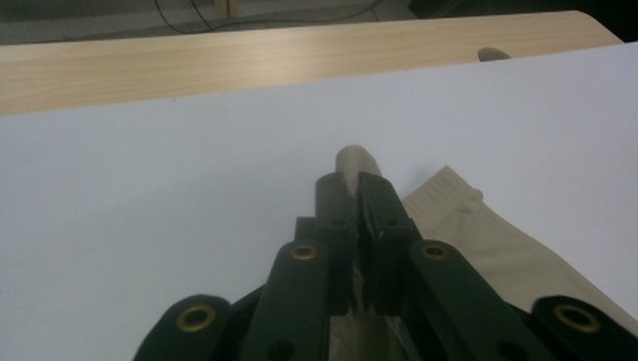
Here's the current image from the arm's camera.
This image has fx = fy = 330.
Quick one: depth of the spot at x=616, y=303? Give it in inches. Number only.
8.2
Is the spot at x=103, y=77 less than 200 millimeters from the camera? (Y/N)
N
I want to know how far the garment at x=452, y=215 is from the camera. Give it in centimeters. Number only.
20.9
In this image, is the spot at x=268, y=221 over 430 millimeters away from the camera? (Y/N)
N
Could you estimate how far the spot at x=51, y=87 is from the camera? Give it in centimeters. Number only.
24.8
